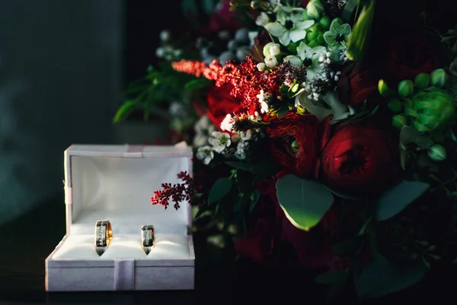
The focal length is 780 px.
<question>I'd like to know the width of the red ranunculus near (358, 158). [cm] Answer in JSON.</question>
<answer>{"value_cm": 4.4}</answer>
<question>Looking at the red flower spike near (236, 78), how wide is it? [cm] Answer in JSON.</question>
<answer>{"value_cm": 2.6}</answer>
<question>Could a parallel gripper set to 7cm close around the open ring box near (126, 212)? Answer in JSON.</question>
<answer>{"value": false}</answer>
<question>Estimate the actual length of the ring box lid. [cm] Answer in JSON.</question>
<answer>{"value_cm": 8.7}</answer>
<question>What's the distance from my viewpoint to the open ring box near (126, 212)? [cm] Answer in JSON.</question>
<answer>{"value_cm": 54.7}</answer>
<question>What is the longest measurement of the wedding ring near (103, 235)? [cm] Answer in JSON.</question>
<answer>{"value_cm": 2.2}</answer>
